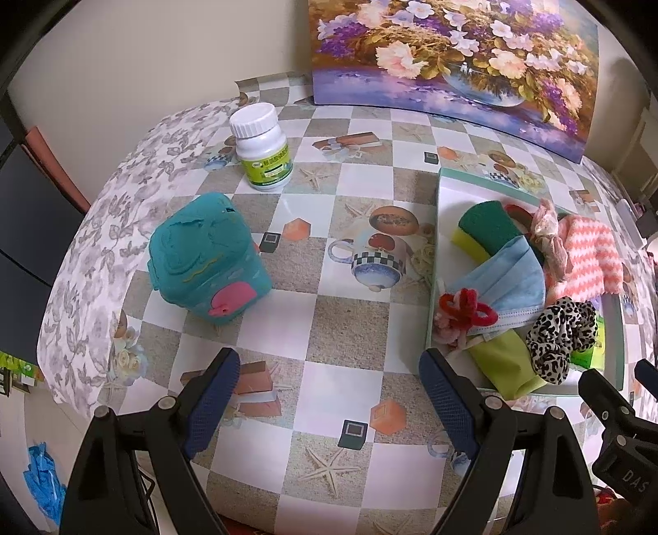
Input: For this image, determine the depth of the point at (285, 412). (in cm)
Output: About 19 centimetres
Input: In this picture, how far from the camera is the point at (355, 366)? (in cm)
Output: About 20 centimetres
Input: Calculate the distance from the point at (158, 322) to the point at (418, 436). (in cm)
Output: About 28 centimetres
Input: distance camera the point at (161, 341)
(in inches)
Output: About 9 inches
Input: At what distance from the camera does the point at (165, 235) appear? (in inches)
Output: About 7 inches
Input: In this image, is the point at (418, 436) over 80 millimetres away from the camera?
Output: Yes
